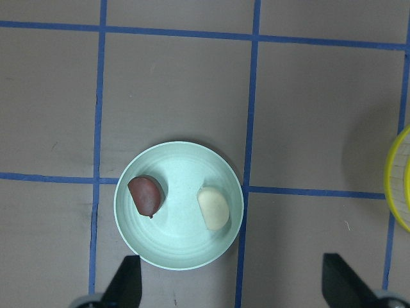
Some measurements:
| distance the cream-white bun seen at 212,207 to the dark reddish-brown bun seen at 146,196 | 10.2 cm |
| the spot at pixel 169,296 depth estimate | 49.4 cm |
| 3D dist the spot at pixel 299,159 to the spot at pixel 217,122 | 14.6 cm |
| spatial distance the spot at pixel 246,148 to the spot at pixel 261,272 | 20.7 cm |
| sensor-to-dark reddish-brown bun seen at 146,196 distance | 44.4 cm |
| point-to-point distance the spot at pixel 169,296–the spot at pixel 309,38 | 47.9 cm |
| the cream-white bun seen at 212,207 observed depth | 45.0 cm |
